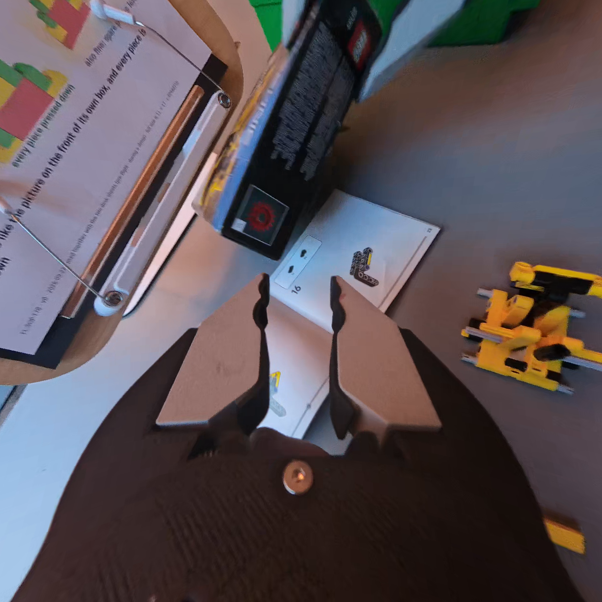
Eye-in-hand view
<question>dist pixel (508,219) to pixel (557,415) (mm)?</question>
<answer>About 137 millimetres.</answer>
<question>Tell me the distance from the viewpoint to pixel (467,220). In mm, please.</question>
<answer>About 200 millimetres.</answer>
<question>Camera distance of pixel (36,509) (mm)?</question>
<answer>About 230 millimetres.</answer>
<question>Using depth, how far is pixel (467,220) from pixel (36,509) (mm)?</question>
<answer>About 452 millimetres.</answer>
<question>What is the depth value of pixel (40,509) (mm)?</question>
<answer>About 229 millimetres.</answer>
